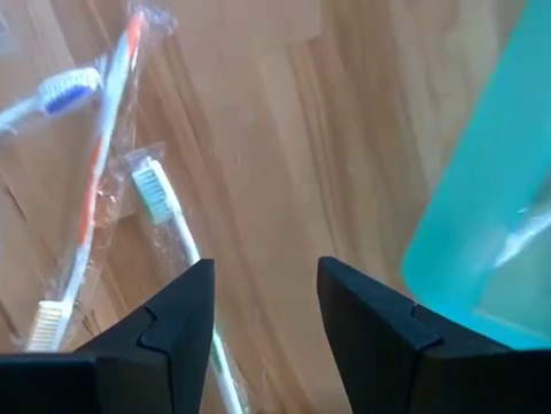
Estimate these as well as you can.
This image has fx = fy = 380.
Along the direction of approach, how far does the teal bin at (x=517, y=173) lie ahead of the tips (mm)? around 82 mm
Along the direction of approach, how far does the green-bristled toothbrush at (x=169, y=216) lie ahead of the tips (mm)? around 91 mm
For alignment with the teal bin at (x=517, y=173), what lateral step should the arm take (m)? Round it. right by 0.13 m
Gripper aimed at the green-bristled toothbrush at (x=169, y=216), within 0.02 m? no
